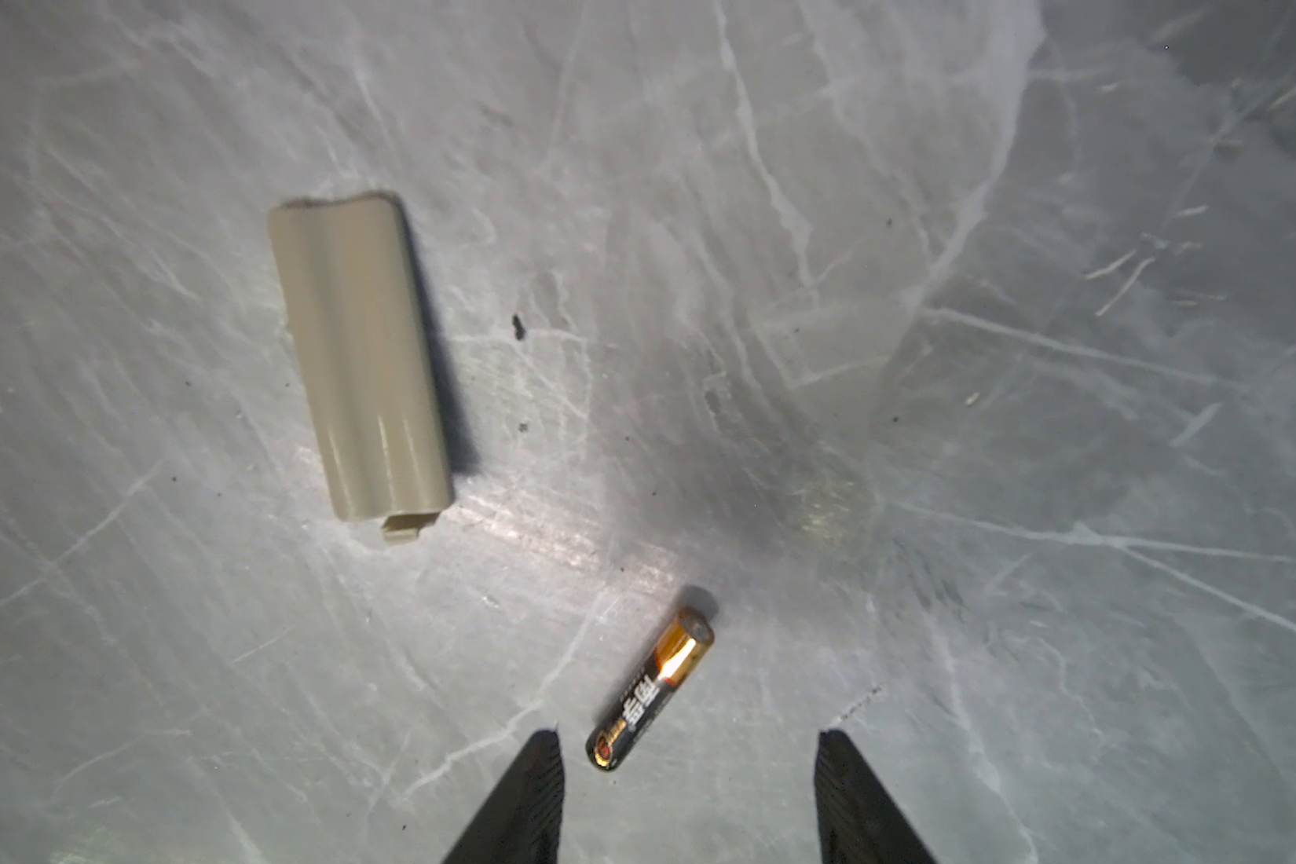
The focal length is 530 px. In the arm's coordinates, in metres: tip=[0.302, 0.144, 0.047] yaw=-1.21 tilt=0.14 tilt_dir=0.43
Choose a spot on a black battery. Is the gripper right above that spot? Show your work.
Black battery: pixel (652, 690)
Going straight down, the gripper lands at: (693, 657)
Error right in the picture ≈ -0.009 m
Error up in the picture ≈ -0.008 m
Picture right, in the arm's axes = (cos(yaw), sin(yaw)) = (cos(-1.21), sin(-1.21)) = (0.353, -0.936)
Picture up, in the arm's axes = (-sin(yaw), cos(yaw)) = (0.936, 0.353)
Move = error right × picture right + error up × picture up = -0.009 × (0.353, -0.936) + (-0.008) × (0.936, 0.353) = (-0.011, 0.006) m
Target = tip + move = (0.302, 0.144) + (-0.011, 0.006) = (0.291, 0.150) m
Length of the move = √((-0.011)² + 0.006²) = 0.013 m
Lined up (within 0.02 m)? 0.013 < 0.02, so yes
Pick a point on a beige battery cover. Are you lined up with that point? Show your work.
Beige battery cover: pixel (357, 360)
Going straight down, the gripper lands at: (693, 657)
Error right in the picture ≈ -0.064 m
Error up in the picture ≈ 0.062 m
Picture right, in the arm's axes = (cos(yaw), sin(yaw)) = (cos(-1.21), sin(-1.21)) = (0.353, -0.936)
Picture up, in the arm's axes = (-sin(yaw), cos(yaw)) = (0.936, 0.353)
Move = error right × picture right + error up × picture up = -0.064 × (0.353, -0.936) + 0.062 × (0.936, 0.353) = (0.035, 0.082) m
Target = tip + move = (0.302, 0.144) + (0.035, 0.082) = (0.337, 0.226) m
Length of the move = √(0.035² + 0.082²) = 0.089 m
Lined up (within 0.02 m)? 0.089 ≥ 0.02, so no
